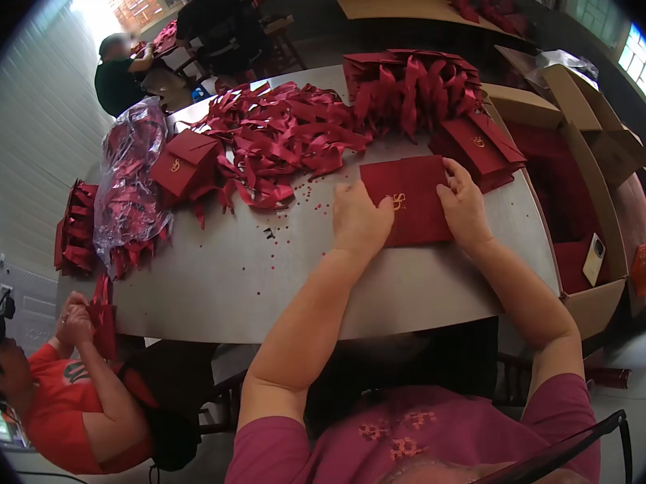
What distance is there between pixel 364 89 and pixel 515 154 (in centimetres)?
30.4

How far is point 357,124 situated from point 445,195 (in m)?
0.23

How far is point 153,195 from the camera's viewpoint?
1.499 ft

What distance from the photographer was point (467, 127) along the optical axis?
0.39 meters

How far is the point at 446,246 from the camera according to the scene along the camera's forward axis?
1.263 ft

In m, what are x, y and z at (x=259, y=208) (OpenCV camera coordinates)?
(-0.115, -0.061, 0.441)

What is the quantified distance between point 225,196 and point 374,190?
0.28m

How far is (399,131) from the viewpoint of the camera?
1.476ft

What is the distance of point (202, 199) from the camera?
477mm

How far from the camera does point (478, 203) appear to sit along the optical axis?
0.962ft

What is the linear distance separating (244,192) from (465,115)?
466mm

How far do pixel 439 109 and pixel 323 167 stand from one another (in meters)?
0.26

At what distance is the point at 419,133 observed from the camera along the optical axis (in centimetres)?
44.8

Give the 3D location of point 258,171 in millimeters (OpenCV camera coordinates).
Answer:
(-122, -134, 443)

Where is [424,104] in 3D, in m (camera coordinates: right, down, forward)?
(0.195, -0.270, 0.400)

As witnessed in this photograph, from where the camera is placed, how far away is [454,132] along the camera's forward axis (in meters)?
0.38

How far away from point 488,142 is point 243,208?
0.48 m

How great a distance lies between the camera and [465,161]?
0.37 m
